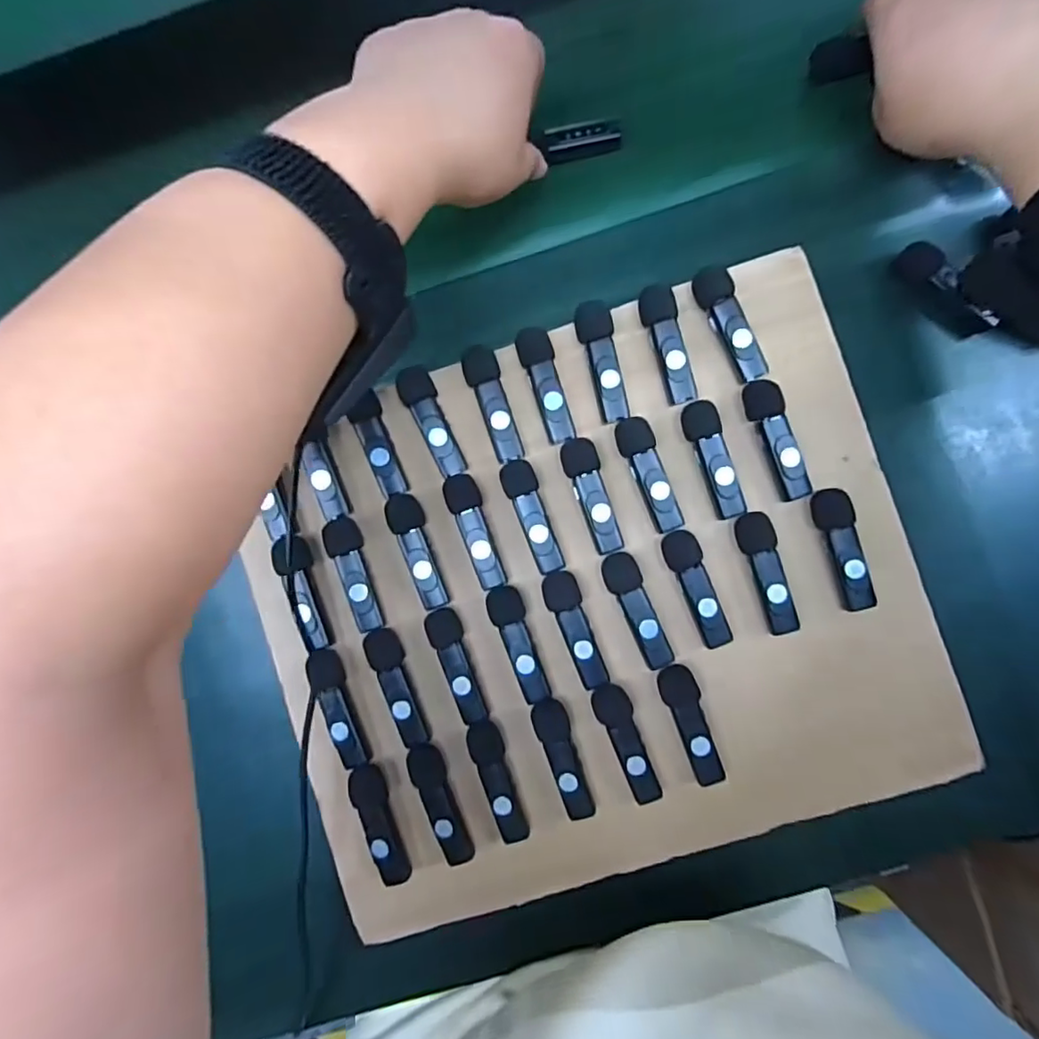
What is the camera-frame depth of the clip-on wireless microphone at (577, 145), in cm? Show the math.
Edge pixels: (539, 149), (621, 131)
Physical span across the line of sight ≈ 5.1 cm
Span in the image = sqrt((621 - 539)^2 + (149 - 131)^2) = 84 px
Focal length ≈ 580 px
Depth = focal length * physical span / span in the image = 580 * 5.1 / 84 = 35.2 cm
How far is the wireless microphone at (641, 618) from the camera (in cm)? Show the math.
Edge pixels: (613, 554), (659, 669)
Physical span across the line of sight ≈ 6.8 cm
Span in the image = sqrt((659 - 613)^2 + (669 - 554)^2) = 124 px
Depth = focal length * physical span / span in the image = 580 * 6.8 / 124 = 31.8 cm
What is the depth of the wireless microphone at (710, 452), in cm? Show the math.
Edge pixels: (694, 401), (731, 519)
Physical span across the line of sight ≈ 6.6 cm
Span in the image = sqrt((731 - 694)^2 + (519 - 401)^2) = 124 px
Depth = focal length * physical span / span in the image = 580 * 6.6 / 124 = 30.9 cm
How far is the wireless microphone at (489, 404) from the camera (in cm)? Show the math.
Edge pixels: (473, 346), (511, 461)
Physical span across the line of sight ≈ 6.7 cm
Span in the image = sqrt((511 - 473)^2 + (461 - 346)^2) = 121 px
Depth = focal length * physical span / span in the image = 580 * 6.7 / 121 = 32.1 cm
